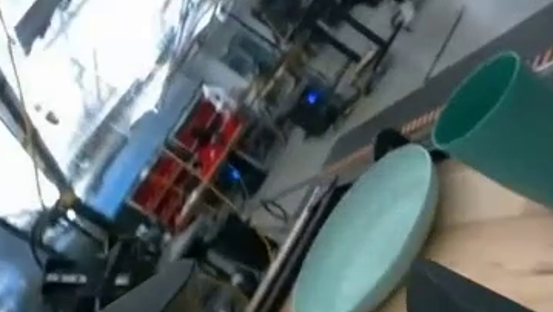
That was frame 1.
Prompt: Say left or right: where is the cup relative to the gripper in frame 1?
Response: Right.

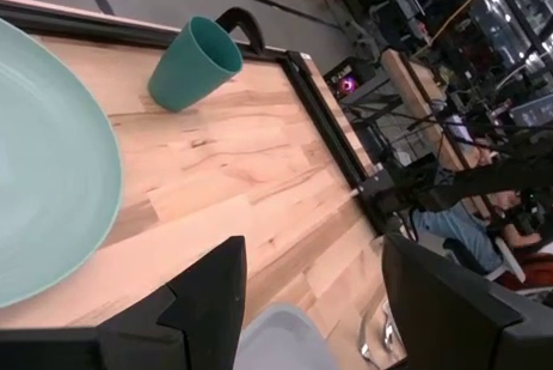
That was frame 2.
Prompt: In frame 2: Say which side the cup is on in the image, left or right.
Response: Left.

